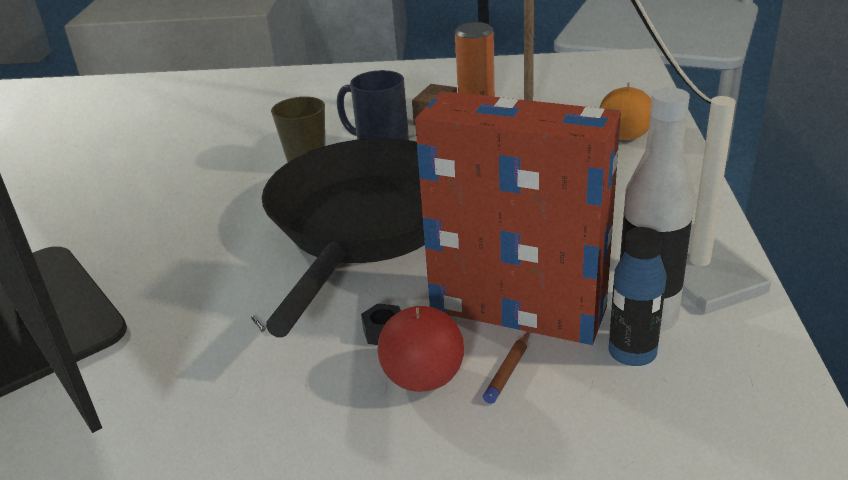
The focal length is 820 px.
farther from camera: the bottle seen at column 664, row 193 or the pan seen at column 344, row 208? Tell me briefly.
The pan is more distant.

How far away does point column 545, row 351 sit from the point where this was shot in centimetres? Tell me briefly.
Maybe 77 cm.

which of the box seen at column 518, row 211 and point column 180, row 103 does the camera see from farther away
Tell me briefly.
point column 180, row 103

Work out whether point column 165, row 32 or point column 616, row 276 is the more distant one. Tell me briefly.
Point column 165, row 32 is deeper.

